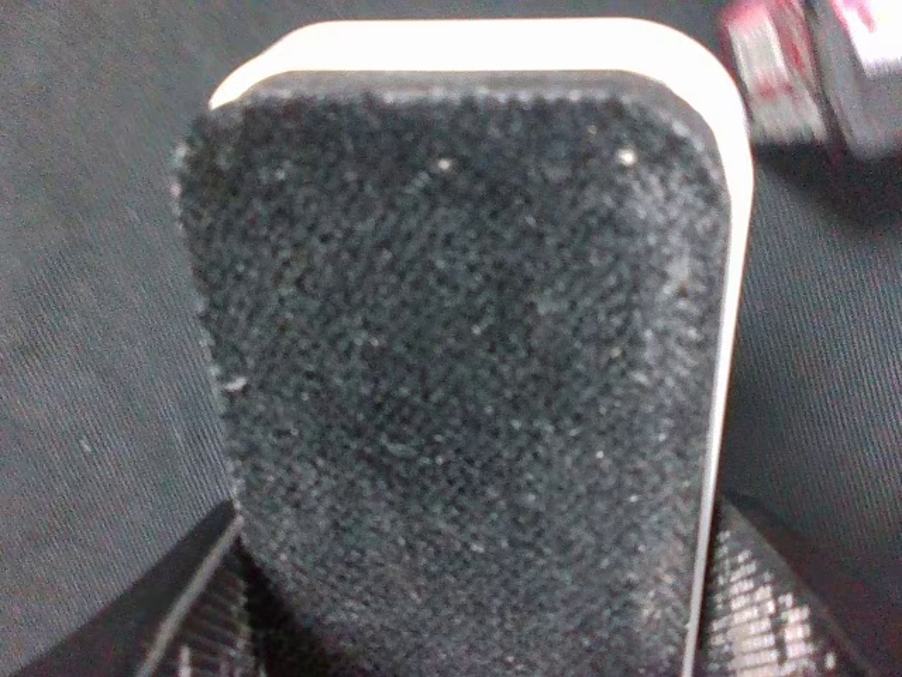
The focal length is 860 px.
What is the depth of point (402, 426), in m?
0.087
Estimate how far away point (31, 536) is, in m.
0.301
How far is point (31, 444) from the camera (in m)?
0.294
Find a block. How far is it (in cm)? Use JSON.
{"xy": [465, 382], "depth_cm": 8.4}
